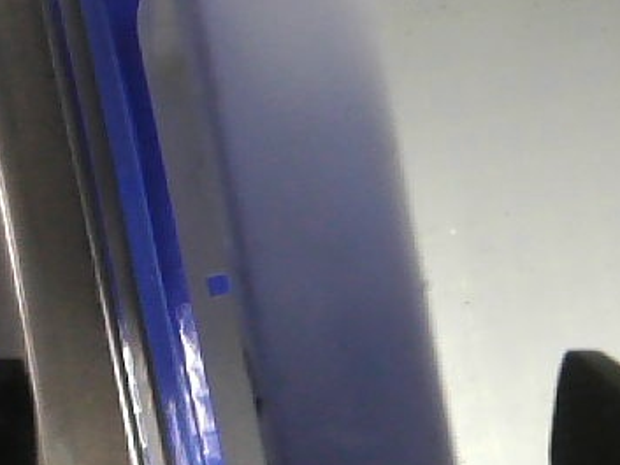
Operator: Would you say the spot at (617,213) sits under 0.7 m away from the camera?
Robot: Yes
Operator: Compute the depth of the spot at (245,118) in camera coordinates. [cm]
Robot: 7.8 cm, roughly.
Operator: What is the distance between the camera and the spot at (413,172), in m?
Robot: Roughly 0.292 m from the viewpoint.
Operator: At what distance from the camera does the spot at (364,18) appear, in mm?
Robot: That's 81 mm.
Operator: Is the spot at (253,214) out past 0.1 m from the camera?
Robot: No
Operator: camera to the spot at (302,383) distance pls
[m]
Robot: 0.079 m.
